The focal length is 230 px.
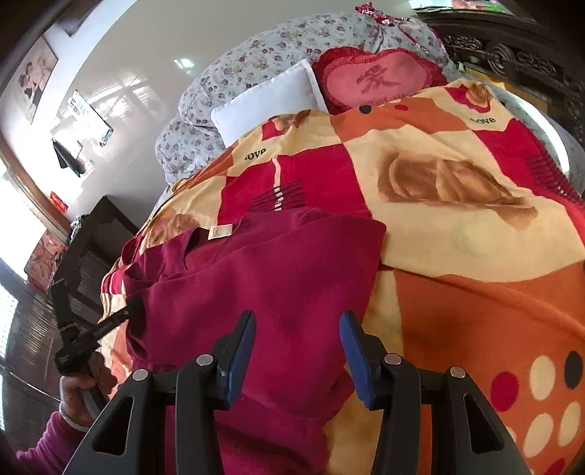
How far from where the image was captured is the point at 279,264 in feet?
0.623

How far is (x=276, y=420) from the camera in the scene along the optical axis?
15.0 cm

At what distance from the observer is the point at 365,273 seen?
169 mm

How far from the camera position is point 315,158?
34.8 centimetres

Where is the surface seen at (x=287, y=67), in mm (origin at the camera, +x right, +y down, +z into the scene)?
(-24, -678, 585)

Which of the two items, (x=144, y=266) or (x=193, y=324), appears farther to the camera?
(x=144, y=266)

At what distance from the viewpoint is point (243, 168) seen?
436 mm

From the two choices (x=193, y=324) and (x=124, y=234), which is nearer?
(x=193, y=324)

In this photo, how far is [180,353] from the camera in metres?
0.222

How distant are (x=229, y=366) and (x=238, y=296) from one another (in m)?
0.133

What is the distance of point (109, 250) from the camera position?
1779mm

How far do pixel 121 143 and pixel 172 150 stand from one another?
72.4 cm

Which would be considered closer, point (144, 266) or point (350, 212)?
point (350, 212)

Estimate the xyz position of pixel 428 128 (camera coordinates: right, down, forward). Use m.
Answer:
(0.222, -0.214, 0.276)

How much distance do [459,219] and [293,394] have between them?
209 millimetres

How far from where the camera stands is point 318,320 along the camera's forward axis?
160 mm

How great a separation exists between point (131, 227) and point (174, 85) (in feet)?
4.234

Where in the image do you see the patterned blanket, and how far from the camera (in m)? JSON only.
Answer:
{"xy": [457, 204], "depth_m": 0.196}
